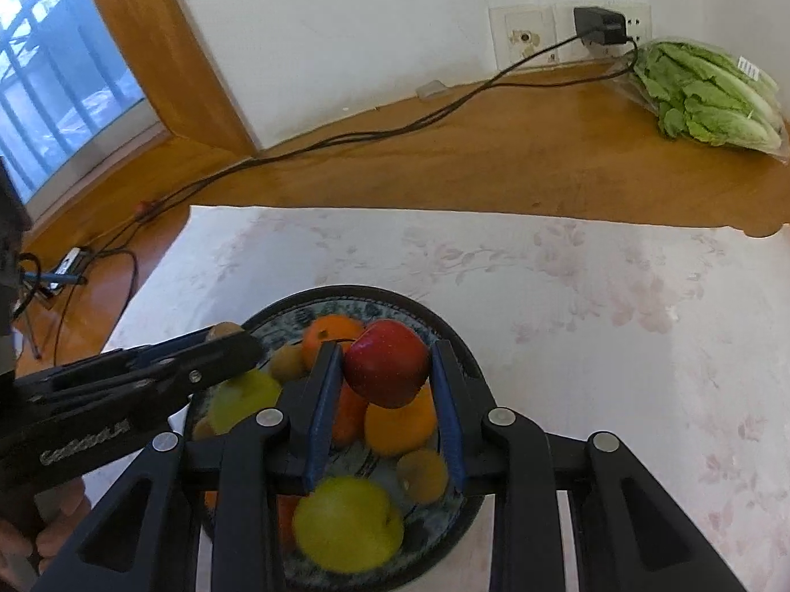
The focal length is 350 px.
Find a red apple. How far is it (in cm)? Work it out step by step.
Position in the image: (388, 363)
Opposite edges: (355, 340), (419, 388)
Apparent size = √((419 − 355)² + (388 − 340)²) = 80 px
True size ≈ 2.6 cm
Distance from the camera = focal length × true size ÷ apparent size = 350 × 2.6 ÷ 80 = 11.4 cm
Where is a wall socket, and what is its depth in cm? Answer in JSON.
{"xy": [636, 13], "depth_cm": 30.8}
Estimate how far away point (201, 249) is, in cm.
31.4
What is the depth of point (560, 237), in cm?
21.2
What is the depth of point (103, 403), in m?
0.070
